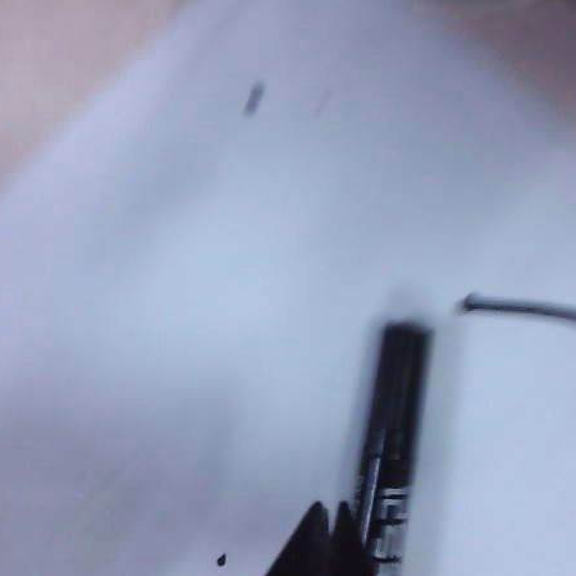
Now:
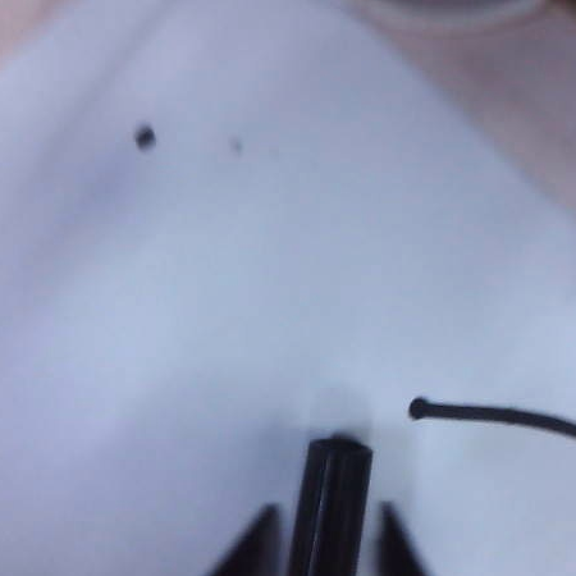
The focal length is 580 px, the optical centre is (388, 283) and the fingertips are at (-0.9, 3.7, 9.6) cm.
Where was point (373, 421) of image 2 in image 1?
[434, 310]
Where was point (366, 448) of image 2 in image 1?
[429, 325]
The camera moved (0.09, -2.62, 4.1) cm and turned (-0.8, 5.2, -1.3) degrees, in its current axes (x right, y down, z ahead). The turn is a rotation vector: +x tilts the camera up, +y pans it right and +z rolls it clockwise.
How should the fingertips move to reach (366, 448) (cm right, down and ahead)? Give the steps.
Same point in image 1: (429, 325)
Lens distortion: small
Without the rotation = (429, 325) rotated by (0.8, -5.2, 1.3) degrees = (375, 317)
Shift in y = 317 - 448 = -131 px
Pixels from centre = 317 - 283 = 34 px
Depth = (focal length × move down - pixels from centre × move ahead) / shift = (580 × (-2.62) - 34 × 4.1) / (-131) = (-1519.6 - 139.4) / (-131) = -1659 / (-131) = 12.7 cm
Right of the camera = (x - centre x) × depth / focal length = (366 - 388) × 12.7 / 580 = -0.5 cm
Down from the camera = (y - centre y) × depth / focal length = (448 - 283) × 12.7 / 580 = 3.6 cm
Offset = (right, down, depth) - fingertips = (-0.5, 3.6, 12.7) - (-0.9, 3.7, 9.6) = (0.4, -0.1, 3.1) cm
Between the fingers? no
